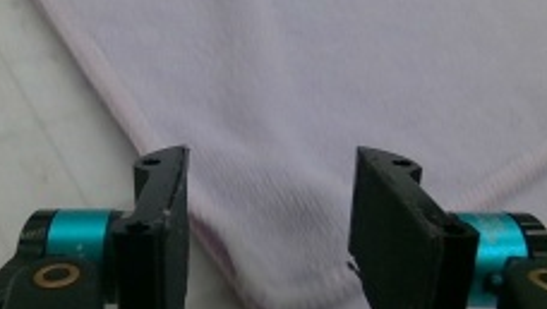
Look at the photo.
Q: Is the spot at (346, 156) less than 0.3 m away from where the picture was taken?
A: Yes
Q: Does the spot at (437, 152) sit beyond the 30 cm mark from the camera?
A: No
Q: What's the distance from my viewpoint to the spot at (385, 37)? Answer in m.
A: It's 0.200 m away.
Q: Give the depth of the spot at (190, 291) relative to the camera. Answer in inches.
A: The spot at (190, 291) sits about 4.5 in away.
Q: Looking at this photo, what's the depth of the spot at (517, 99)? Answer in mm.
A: About 201 mm.
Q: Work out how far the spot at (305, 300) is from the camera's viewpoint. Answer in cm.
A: Estimated at 12.2 cm.
